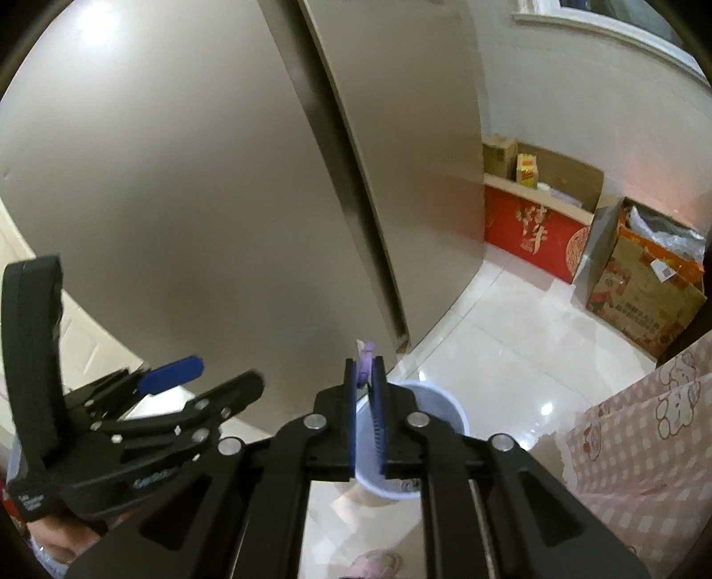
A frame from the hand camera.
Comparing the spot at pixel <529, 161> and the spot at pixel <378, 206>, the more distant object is the spot at pixel <529, 161>.
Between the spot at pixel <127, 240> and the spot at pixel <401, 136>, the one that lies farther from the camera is the spot at pixel <401, 136>.
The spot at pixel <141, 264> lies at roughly 26 centimeters from the camera.
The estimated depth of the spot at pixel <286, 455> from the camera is 6 centimeters.
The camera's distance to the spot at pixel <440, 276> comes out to 76 centimeters.
